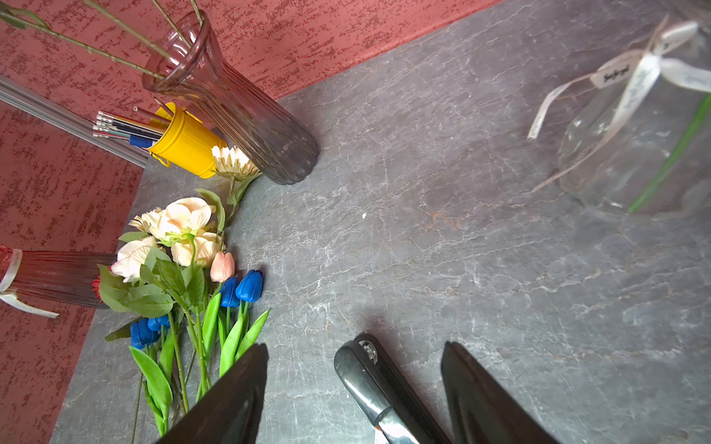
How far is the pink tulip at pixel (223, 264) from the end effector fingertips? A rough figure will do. 14 in.
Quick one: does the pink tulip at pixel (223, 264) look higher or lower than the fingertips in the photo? Higher.
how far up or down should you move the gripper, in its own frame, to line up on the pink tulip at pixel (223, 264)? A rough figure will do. 6 in down.
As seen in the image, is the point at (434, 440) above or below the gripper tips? Below.
